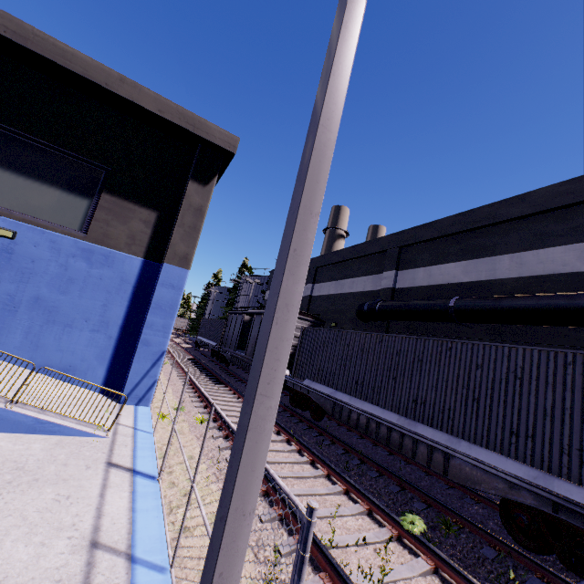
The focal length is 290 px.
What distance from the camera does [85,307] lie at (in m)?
9.91

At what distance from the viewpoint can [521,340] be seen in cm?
1065

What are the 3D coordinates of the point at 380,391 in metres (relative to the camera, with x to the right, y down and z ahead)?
(2.89, 3.28, 9.58)

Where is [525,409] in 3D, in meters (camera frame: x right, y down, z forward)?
(4.92, 2.47, 6.16)

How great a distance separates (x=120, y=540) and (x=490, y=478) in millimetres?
7006

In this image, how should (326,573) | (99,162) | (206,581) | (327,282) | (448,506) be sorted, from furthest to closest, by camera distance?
(327,282)
(99,162)
(448,506)
(326,573)
(206,581)

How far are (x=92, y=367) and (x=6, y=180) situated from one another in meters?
6.54

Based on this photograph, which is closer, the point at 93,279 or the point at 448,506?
the point at 448,506

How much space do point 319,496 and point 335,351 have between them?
245 inches

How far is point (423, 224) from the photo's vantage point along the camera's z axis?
51.9ft

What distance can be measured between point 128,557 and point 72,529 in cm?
96

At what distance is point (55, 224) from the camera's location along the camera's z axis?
973cm

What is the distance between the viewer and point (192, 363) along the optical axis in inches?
896

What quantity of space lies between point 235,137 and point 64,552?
491 inches

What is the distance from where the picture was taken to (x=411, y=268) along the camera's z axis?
52.6ft

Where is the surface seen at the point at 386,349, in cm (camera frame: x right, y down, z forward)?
(318, 192, 984)

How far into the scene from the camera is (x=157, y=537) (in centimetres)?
425

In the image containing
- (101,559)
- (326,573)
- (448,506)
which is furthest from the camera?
(448,506)

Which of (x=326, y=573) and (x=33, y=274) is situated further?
(x=33, y=274)

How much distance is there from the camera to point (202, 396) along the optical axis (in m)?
12.4

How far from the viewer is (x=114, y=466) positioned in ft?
19.3

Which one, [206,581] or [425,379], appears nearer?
[206,581]

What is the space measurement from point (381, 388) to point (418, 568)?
16.9 ft
